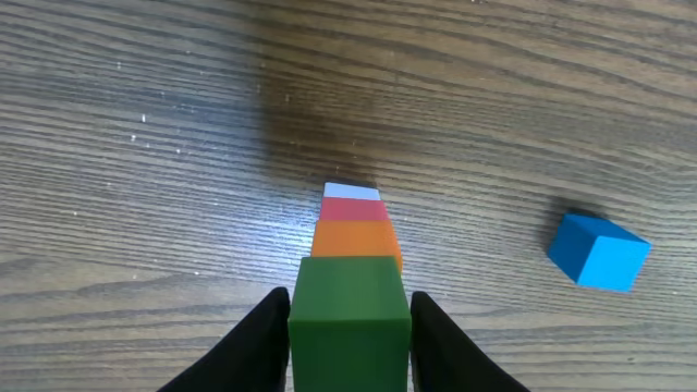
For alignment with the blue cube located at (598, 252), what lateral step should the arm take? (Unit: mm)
112 millimetres to the right.
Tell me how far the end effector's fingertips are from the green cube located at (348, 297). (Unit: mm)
19 millimetres.
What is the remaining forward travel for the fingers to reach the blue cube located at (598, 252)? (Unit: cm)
5.8 centimetres.
